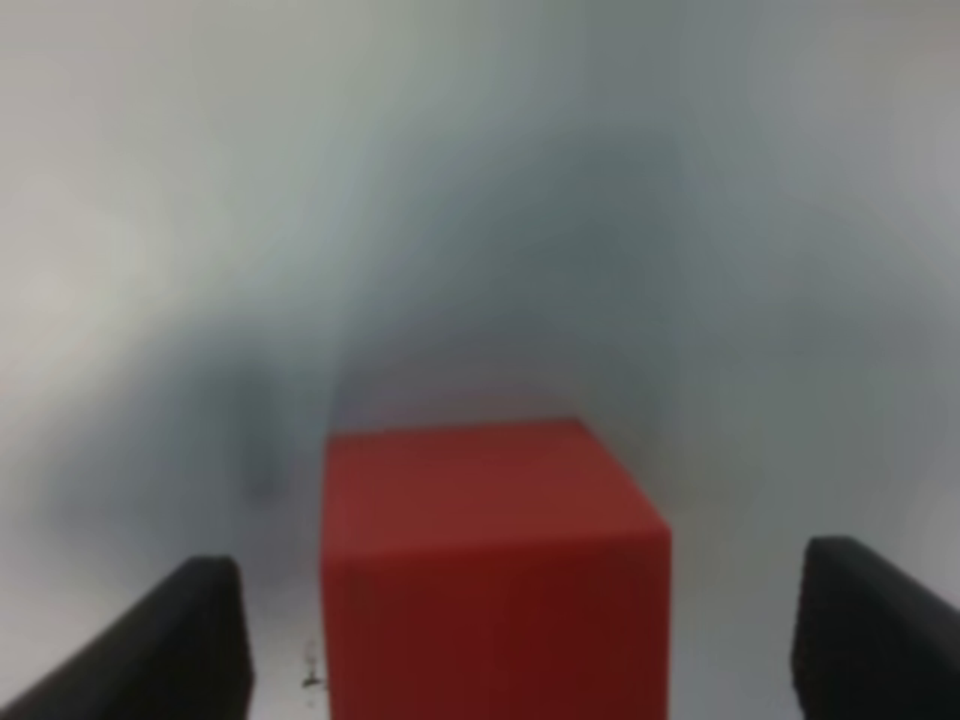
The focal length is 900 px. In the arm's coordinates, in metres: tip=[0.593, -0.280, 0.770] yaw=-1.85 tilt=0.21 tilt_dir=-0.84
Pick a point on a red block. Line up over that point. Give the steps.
Red block: pixel (498, 555)
Spot straight below the gripper: (511, 597)
Gap right in the picture ≈ -0.005 m
Gap up in the picture ≈ 0.016 m
Picture right, in the arm's axes = (cos(yaw), sin(yaw)) = (cos(-1.85), sin(-1.85)) = (-0.276, -0.961)
Picture up, in the arm's axes = (-sin(yaw), cos(yaw)) = (0.961, -0.276)
Move = gap right · picture right + gap up · picture up = -0.005 · (-0.276, -0.961) + 0.016 · (0.961, -0.276) = (0.017, 0.000) m
New position = tip + move = (0.593, -0.280) + (0.017, 0.000) = (0.610, -0.280) m
Distance to move = √(0.017² + 0.000²) = 0.017 m
Lined up before the move (within 0.02 m)? 0.017 < 0.02, so yes
